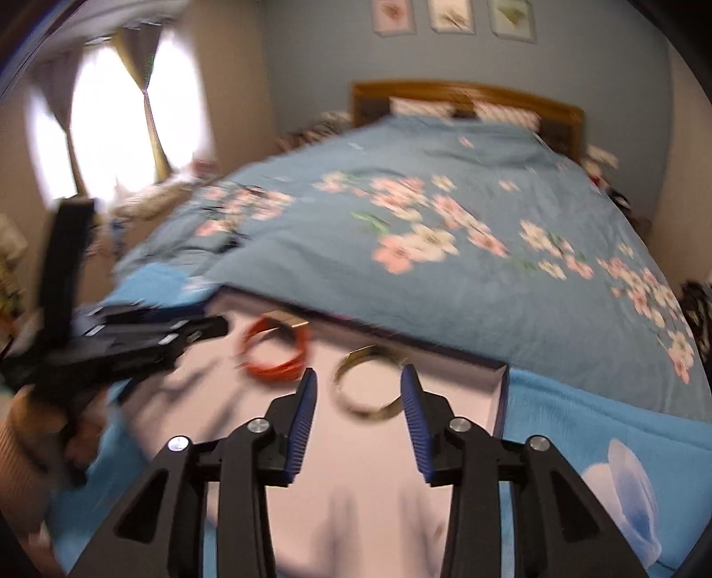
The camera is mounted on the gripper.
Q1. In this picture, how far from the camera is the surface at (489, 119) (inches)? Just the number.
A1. 51.1

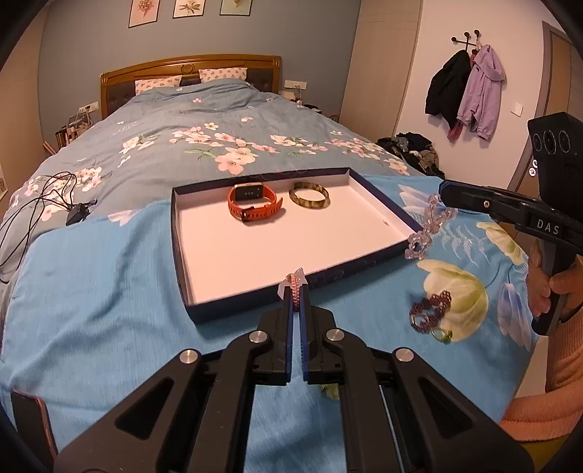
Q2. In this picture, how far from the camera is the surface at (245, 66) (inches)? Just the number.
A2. 64.1

